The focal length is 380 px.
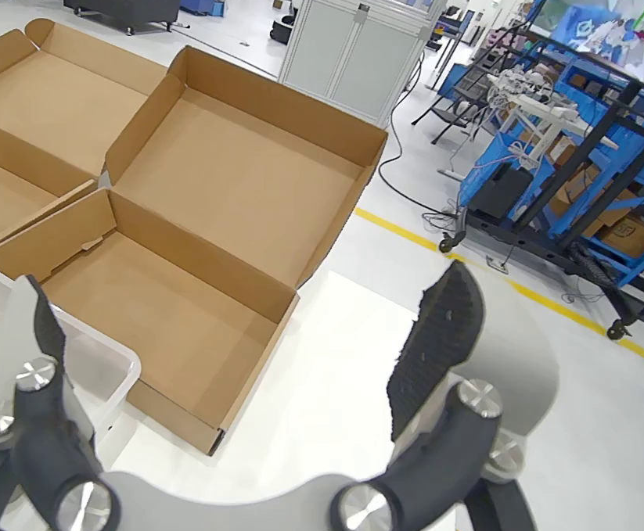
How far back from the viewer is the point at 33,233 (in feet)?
1.260

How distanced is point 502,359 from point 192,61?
568mm

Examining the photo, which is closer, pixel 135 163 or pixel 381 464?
pixel 381 464

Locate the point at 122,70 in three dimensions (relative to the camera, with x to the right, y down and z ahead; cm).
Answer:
(-35.4, -35.2, 60.2)

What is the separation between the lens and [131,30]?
297.4cm

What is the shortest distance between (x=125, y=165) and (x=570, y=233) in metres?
2.400

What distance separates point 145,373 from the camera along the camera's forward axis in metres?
0.392

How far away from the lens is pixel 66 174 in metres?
0.494

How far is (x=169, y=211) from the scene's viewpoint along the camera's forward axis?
484mm

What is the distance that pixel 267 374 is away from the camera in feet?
1.513

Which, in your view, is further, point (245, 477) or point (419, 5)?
point (419, 5)

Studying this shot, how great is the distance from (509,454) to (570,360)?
2.066 m

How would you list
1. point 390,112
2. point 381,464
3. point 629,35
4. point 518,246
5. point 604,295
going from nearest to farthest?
point 381,464
point 629,35
point 518,246
point 604,295
point 390,112

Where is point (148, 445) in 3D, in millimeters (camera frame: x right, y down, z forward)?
(-171, 181, 347)

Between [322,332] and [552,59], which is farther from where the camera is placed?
[552,59]

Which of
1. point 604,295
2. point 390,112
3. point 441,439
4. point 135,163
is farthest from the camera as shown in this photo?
point 390,112

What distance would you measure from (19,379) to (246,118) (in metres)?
0.522

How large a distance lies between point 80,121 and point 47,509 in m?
0.651

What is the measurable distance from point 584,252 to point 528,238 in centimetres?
35.3

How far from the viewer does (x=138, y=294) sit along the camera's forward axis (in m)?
0.458

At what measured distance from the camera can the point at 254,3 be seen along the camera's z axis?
218.90 inches

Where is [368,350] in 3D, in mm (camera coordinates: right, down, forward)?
(62, 121, 553)

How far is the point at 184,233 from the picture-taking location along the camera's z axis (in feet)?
1.587
